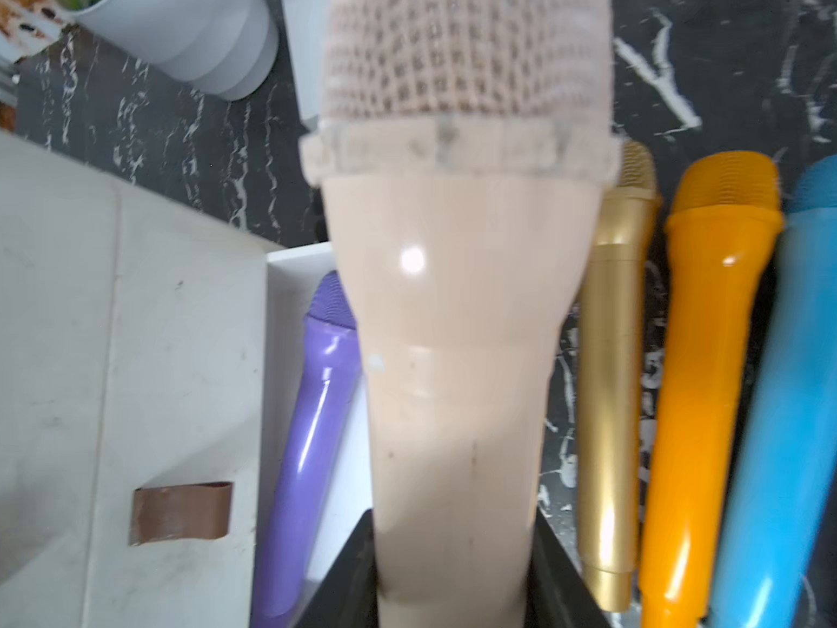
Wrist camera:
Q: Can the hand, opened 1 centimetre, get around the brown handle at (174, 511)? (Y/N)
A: N.
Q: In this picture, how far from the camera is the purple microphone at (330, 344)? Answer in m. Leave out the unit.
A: 0.230
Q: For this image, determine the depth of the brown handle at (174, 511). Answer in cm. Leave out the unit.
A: 15.2
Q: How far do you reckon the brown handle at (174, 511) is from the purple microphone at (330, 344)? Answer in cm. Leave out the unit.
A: 10.6
